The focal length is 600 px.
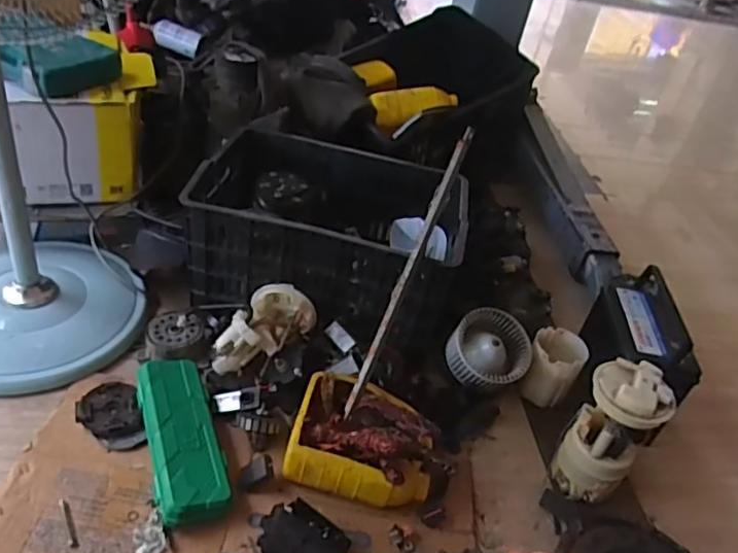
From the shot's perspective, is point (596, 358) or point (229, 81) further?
point (229, 81)

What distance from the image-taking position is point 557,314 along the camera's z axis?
5.027 ft

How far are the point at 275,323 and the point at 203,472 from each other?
303 millimetres

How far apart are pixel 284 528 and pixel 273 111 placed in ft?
2.97

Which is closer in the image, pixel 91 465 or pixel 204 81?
pixel 91 465

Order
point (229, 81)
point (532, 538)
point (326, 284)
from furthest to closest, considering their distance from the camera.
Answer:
point (229, 81)
point (326, 284)
point (532, 538)

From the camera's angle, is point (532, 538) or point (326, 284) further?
point (326, 284)

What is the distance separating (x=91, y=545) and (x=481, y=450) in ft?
2.07

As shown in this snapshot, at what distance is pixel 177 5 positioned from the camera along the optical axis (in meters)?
1.64

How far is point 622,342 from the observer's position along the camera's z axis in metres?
1.09

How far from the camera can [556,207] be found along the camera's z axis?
66.20 inches

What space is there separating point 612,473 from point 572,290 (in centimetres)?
63.6

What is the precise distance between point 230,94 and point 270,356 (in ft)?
2.10

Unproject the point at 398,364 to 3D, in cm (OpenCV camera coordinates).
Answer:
(5.4, 15.9, 109.1)

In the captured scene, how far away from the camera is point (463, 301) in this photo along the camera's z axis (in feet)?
3.90

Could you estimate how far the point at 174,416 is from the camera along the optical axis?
0.94 meters

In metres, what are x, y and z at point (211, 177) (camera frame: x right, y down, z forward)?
(-0.304, -0.191, 1.163)

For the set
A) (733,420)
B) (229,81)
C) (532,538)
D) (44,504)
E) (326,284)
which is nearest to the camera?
(44,504)

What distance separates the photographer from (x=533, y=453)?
1074 millimetres

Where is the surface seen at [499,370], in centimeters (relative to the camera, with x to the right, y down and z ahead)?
(24.1, 17.3, 110.9)

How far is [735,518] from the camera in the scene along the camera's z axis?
1.12 m

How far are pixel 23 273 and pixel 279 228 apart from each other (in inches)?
18.47

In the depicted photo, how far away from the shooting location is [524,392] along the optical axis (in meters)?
1.17
